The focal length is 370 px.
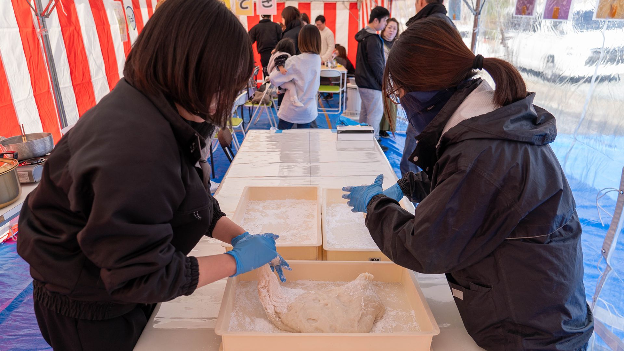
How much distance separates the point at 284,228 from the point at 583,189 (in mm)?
1827

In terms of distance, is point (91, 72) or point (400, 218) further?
point (91, 72)

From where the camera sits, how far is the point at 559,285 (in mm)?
994

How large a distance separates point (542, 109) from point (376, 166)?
165 centimetres

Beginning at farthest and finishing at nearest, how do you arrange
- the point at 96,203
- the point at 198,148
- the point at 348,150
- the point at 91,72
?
1. the point at 91,72
2. the point at 348,150
3. the point at 198,148
4. the point at 96,203

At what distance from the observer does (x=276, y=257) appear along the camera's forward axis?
51.6 inches

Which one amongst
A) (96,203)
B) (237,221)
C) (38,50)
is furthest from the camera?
(38,50)

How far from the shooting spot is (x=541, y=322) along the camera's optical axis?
1.00 m

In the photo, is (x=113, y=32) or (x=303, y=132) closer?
(x=303, y=132)

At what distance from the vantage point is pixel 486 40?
3.62m

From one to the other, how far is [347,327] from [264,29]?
7010 millimetres

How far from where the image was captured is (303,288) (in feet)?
4.45

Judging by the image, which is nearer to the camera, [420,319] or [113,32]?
[420,319]

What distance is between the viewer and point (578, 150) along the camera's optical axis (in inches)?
90.4

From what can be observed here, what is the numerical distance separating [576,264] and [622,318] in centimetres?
116

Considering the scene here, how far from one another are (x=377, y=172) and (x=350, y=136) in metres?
0.69

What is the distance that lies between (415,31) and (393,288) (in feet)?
2.88

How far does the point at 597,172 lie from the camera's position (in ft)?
6.84

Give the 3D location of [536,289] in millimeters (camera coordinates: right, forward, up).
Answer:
(592, 990, -300)

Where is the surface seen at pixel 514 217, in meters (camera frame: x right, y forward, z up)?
(0.50, 0.93, -0.10)

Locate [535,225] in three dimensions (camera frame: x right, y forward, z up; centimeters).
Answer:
(57, 97, -13)

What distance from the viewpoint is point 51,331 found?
1046 millimetres

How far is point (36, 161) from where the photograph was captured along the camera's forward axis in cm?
225
